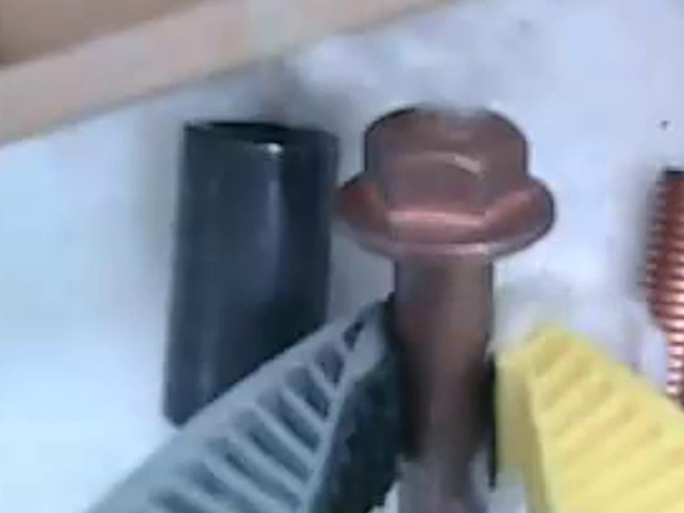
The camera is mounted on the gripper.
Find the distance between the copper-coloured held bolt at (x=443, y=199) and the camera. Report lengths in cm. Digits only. 11.2
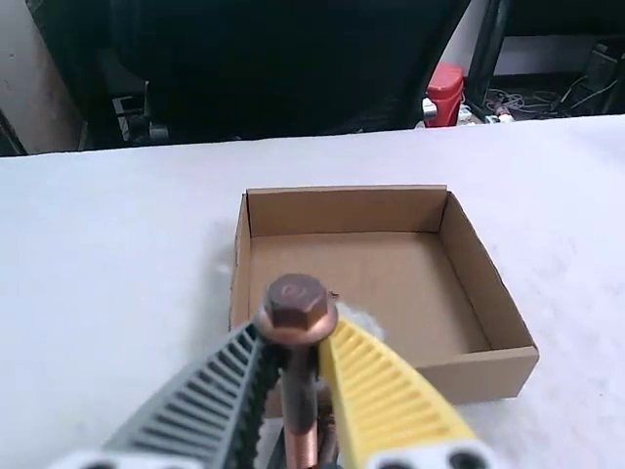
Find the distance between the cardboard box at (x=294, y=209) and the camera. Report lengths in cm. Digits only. 34.2
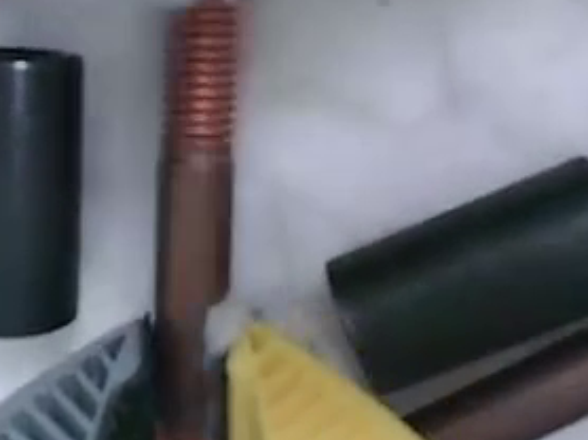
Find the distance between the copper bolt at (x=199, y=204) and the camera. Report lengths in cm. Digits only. 12.2
